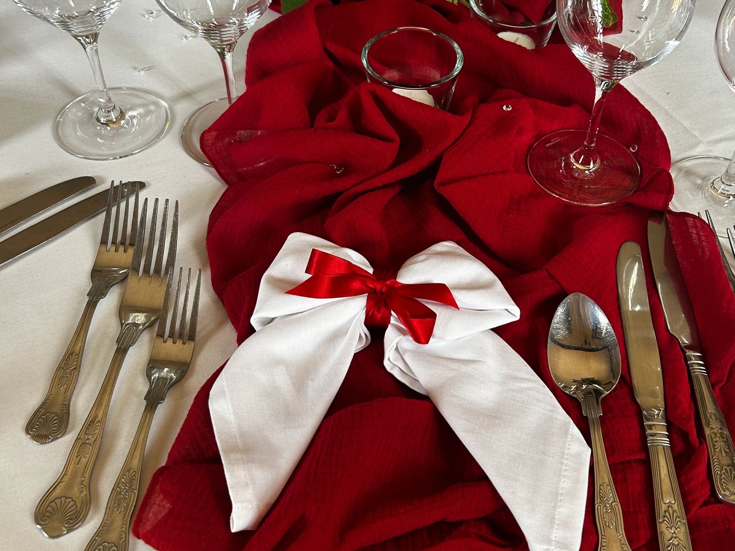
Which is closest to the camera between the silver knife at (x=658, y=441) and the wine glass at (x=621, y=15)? silver knife
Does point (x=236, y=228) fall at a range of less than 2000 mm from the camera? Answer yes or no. yes
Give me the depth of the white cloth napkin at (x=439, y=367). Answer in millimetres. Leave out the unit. 605
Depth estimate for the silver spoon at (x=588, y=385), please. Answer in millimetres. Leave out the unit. 616
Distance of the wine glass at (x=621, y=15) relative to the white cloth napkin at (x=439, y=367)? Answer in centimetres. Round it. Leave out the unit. 24
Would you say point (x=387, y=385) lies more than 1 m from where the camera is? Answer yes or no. no
